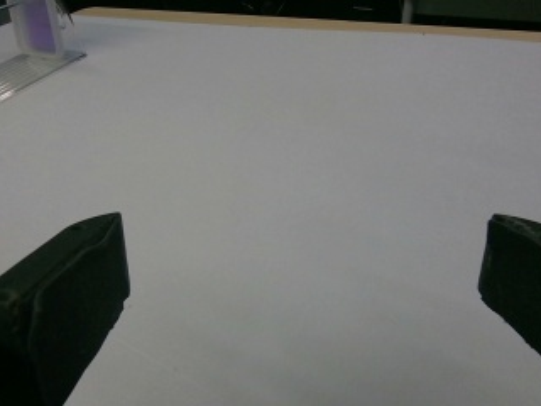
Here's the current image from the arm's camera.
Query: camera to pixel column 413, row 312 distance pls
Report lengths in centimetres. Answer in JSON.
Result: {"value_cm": 16.1}
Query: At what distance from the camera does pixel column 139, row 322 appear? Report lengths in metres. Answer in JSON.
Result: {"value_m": 0.171}
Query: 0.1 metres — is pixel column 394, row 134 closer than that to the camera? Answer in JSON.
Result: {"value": false}
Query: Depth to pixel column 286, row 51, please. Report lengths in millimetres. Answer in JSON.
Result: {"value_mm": 378}
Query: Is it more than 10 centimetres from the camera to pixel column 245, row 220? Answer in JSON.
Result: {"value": true}
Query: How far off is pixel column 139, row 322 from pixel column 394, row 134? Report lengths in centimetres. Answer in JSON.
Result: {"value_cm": 20.0}
